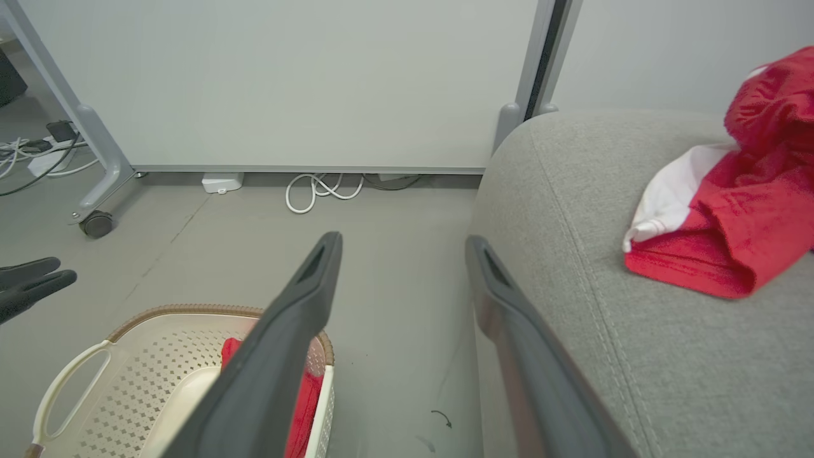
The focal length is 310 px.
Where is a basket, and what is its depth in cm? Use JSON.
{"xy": [127, 356], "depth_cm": 37.9}
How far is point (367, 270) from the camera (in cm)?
62.9
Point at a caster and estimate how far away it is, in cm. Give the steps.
Pixel: (96, 222)
Opposite edges: (86, 234), (110, 214)
Span in pixels = sqrt((110 - 86)^2 + (234 - 214)^2) = 31 px
True span: about 6.6 cm
Distance = focal length * true span / span in pixels = 310 * 6.6 / 31 = 66.0 cm
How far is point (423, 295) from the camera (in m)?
0.585
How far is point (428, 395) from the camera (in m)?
0.458
